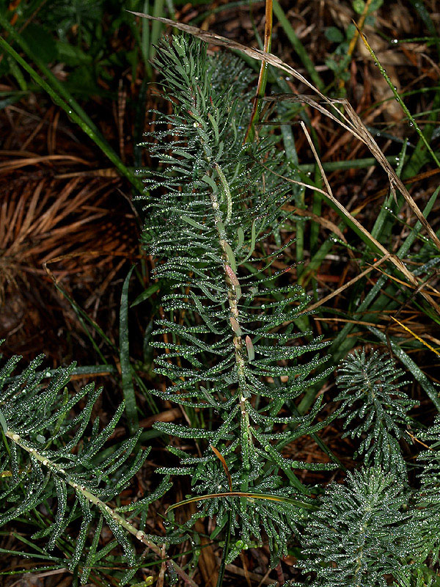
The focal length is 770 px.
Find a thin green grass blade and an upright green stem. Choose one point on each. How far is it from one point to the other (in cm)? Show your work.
Thin green grass blade: at (127, 359), depth ≈ 39.5 cm
Upright green stem: at (235, 326), depth ≈ 31.0 cm
Offset across the image ≈ 5.8 cm
Depth offset = 39.5 − 31.0 = 8.5 cm
Total distance = √(offset across the image² + depth offset²) = √(5.8² + 8.5²) = 10.3 cm
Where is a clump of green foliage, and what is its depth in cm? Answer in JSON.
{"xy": [228, 297], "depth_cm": 31.1}
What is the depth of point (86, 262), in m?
0.482
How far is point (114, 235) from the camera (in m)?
0.477
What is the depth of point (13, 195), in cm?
49.8
